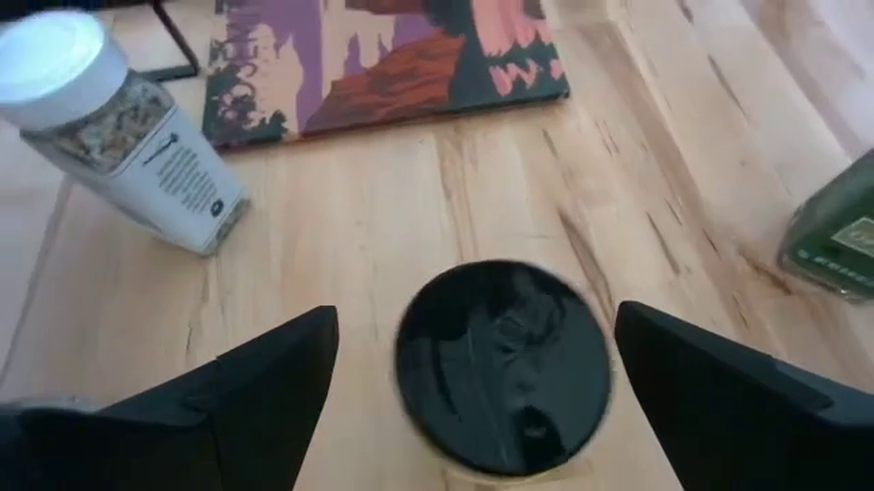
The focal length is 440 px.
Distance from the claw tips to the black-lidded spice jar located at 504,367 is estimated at 0.9 inches.
